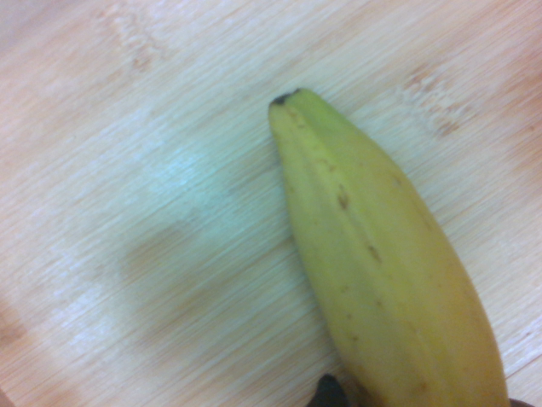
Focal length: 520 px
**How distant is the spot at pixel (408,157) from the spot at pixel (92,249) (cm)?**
9.1 centimeters

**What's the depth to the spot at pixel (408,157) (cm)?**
14.3 centimeters

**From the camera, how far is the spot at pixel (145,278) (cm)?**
14.4 centimeters

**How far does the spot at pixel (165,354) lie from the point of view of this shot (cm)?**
14.6 centimeters

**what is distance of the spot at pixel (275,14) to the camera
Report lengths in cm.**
14.0 centimeters

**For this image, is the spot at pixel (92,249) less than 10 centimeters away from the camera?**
nope

